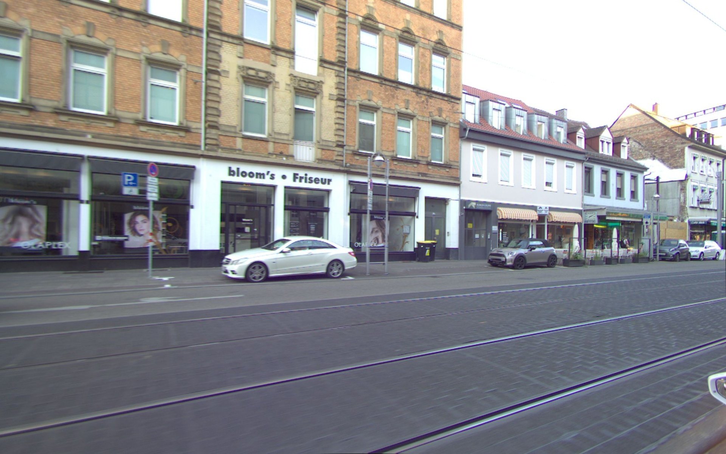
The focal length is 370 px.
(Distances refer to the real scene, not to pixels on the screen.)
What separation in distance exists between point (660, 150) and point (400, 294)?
43.1m

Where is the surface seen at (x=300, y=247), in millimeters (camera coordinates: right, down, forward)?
(-2256, 580, 12899)

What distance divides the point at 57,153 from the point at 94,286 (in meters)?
5.25

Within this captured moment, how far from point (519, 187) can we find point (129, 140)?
21.5 m

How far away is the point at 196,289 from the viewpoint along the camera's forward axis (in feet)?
31.7

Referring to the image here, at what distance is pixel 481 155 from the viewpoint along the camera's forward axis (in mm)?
22735

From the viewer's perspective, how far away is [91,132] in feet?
42.1

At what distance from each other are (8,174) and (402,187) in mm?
15923

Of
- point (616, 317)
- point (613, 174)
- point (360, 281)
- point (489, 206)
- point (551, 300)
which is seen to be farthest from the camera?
point (613, 174)

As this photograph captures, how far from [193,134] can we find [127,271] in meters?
5.50

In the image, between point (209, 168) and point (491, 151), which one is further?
point (491, 151)

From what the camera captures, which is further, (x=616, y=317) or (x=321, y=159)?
(x=321, y=159)

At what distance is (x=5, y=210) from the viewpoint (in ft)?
40.0

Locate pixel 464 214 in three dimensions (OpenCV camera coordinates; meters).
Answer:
(5.92, -0.88, 22.29)

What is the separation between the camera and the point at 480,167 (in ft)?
74.7

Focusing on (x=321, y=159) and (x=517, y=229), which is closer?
(x=321, y=159)

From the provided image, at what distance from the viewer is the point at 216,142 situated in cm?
1471

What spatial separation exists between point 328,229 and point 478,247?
33.8ft

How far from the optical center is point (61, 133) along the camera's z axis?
12257mm

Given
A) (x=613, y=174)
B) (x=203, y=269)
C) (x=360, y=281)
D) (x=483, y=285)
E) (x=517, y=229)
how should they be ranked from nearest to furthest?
(x=483, y=285), (x=360, y=281), (x=203, y=269), (x=517, y=229), (x=613, y=174)

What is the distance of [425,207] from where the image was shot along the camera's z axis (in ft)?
68.7

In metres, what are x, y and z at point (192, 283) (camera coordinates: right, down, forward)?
(-4.94, 1.48, 10.63)

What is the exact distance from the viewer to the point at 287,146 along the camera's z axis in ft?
53.0
